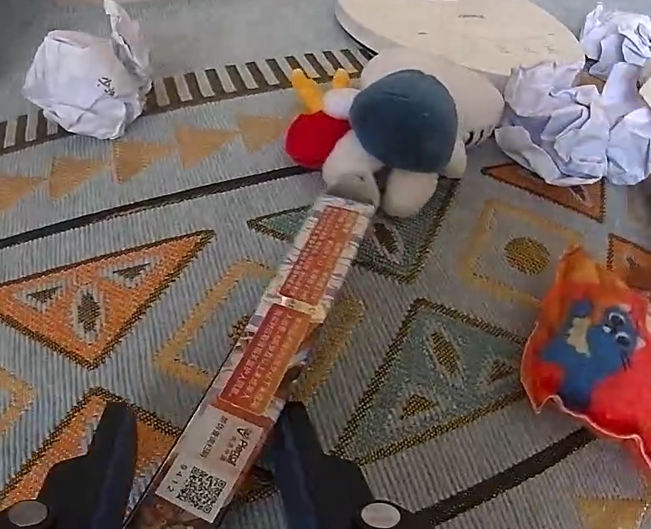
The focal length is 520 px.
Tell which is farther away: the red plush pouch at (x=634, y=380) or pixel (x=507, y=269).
pixel (x=507, y=269)
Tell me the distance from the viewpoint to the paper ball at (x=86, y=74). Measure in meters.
0.173 m
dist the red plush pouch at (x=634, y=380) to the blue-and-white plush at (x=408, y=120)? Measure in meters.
0.104 m
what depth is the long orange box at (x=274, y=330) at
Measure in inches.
4.9 in
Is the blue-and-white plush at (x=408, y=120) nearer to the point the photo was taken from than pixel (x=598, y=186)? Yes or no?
yes
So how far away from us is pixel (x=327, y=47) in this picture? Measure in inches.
10.3 in
